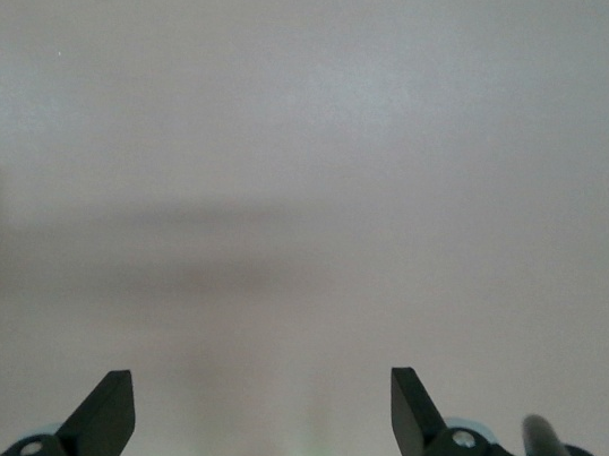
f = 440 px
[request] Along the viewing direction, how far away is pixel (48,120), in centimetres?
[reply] Roughly 61.0cm.
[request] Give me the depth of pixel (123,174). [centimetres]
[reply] I'd estimate 62.5cm.
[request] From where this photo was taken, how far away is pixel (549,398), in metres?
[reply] The camera is 0.694m from pixel (549,398).
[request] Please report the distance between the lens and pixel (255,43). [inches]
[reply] 23.2in, roughly.
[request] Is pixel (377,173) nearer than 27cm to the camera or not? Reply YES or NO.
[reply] NO
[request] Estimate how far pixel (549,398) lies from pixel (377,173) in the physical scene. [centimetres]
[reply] Estimated: 44.7cm.
